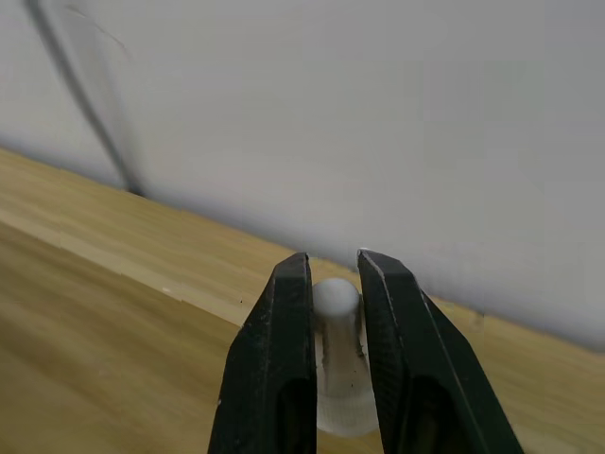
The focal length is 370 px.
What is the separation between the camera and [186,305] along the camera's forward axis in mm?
185

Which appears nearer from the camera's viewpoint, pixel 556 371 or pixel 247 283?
pixel 556 371

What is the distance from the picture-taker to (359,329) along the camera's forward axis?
0.090m

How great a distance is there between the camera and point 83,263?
209mm

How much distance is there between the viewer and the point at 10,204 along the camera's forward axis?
0.808ft

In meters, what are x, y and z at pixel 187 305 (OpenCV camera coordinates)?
(-0.058, 0.038, 0.185)

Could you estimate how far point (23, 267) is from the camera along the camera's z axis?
0.210 m

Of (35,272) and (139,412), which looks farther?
(35,272)

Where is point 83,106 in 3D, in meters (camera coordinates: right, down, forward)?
(-0.138, -0.077, 0.229)

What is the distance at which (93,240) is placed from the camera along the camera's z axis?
0.220 m

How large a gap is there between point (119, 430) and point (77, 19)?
19.2 cm

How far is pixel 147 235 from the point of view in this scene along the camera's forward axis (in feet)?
0.723

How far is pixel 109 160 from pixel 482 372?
0.269 meters

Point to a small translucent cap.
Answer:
(337, 356)

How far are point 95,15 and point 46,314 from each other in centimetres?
15.1

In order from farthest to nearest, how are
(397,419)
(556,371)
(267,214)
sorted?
(267,214) > (556,371) > (397,419)

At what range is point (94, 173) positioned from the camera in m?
0.279
